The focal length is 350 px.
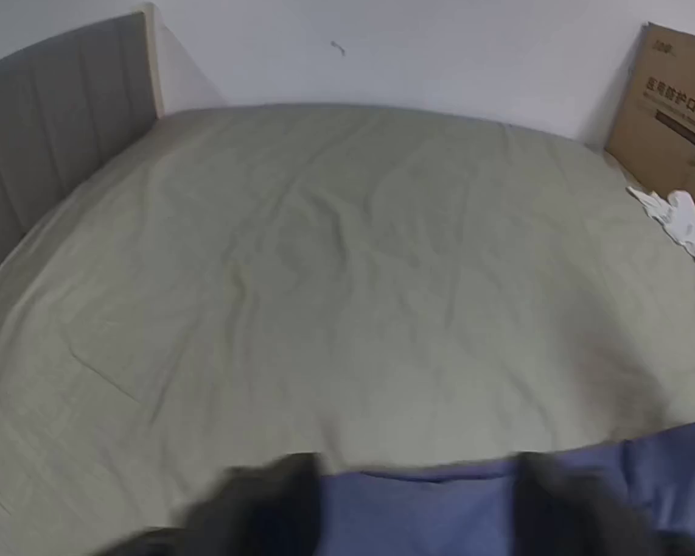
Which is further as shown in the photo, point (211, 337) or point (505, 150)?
point (505, 150)

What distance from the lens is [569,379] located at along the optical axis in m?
0.285

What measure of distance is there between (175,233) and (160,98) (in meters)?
0.825

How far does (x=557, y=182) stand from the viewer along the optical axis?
626mm

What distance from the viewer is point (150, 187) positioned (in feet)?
1.898

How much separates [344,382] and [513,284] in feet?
0.792

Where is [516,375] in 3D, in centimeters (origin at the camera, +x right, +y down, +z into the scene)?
(16.0, 9.4, 29.4)

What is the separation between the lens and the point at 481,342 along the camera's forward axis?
0.325 meters

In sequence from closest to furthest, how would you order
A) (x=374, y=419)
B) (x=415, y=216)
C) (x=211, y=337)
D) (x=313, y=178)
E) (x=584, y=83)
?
(x=374, y=419), (x=211, y=337), (x=415, y=216), (x=313, y=178), (x=584, y=83)

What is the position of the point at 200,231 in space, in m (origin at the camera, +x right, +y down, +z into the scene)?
(-0.210, -0.068, 0.468)

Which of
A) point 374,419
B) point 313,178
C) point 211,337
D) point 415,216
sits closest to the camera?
point 374,419

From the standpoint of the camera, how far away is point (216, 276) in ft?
1.307

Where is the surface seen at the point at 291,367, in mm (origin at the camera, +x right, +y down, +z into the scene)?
(-53, 80, 308)

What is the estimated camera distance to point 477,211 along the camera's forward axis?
51.2cm

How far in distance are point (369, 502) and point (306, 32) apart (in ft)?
3.537

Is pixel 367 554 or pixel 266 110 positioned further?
pixel 266 110

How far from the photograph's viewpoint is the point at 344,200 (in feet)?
1.709

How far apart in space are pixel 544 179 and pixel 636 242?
235mm

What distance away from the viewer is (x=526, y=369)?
29.8 cm

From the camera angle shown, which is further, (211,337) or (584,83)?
(584,83)

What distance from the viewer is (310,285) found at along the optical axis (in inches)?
15.17

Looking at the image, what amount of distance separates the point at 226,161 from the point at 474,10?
30.52 inches

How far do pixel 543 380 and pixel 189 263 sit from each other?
42.9 cm
